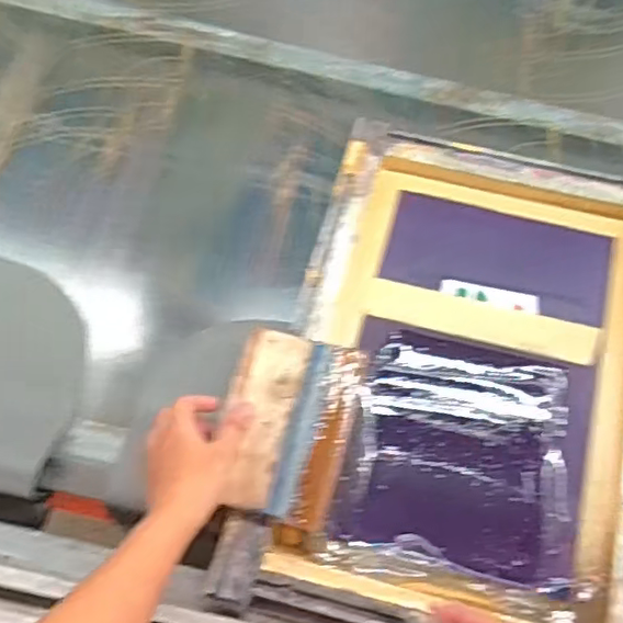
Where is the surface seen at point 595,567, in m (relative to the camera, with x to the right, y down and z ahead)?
(0.268, 0.242, 0.608)

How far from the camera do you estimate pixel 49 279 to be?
0.74 metres

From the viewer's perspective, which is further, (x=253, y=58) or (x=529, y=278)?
(x=253, y=58)

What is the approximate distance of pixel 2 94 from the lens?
2.732ft

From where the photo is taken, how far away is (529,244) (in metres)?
0.77

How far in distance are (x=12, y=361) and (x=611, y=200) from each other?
694mm

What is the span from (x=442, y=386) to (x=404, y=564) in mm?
187

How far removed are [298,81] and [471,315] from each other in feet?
1.24

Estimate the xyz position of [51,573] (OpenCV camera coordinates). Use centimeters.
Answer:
(-24.3, 24.5, 62.2)

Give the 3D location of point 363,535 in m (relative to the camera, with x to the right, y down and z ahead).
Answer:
(0.051, 0.219, 0.639)

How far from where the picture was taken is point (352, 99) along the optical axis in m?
0.85

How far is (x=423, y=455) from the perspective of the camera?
0.67 m

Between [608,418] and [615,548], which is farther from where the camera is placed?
[608,418]

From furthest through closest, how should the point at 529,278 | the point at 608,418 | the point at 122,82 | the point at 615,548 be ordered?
the point at 122,82
the point at 529,278
the point at 608,418
the point at 615,548

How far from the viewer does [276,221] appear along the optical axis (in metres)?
0.78

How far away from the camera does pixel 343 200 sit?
2.494ft

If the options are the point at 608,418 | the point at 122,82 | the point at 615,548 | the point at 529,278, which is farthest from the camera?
the point at 122,82

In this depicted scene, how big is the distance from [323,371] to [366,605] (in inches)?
8.75

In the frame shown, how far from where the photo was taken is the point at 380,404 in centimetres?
69.3

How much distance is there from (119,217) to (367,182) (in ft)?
0.95

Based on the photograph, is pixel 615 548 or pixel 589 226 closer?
pixel 615 548

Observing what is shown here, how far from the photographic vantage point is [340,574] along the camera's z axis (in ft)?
1.99

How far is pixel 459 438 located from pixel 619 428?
0.528 ft
